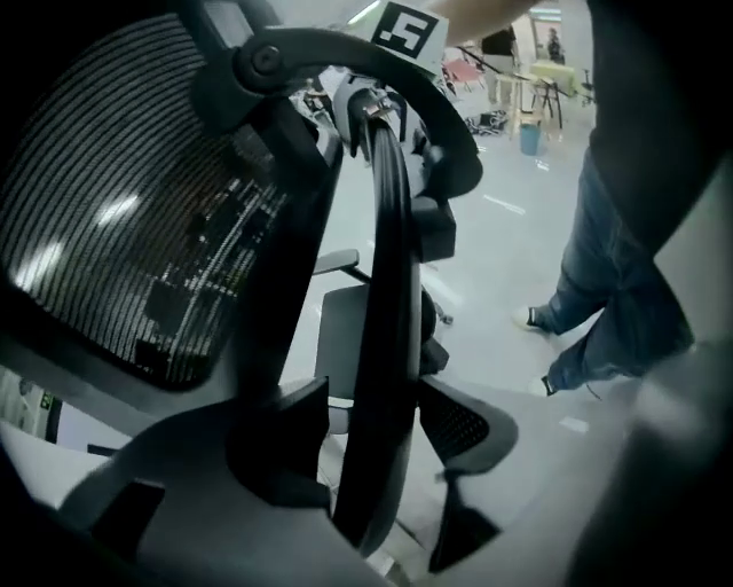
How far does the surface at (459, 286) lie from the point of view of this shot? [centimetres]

~105.6 cm

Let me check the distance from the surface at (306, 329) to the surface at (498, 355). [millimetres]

~1494 mm

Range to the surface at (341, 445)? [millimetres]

~659 mm

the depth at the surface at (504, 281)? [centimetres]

~92.2 cm

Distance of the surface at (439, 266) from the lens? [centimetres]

~117.5 cm

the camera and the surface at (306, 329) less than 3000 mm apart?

yes

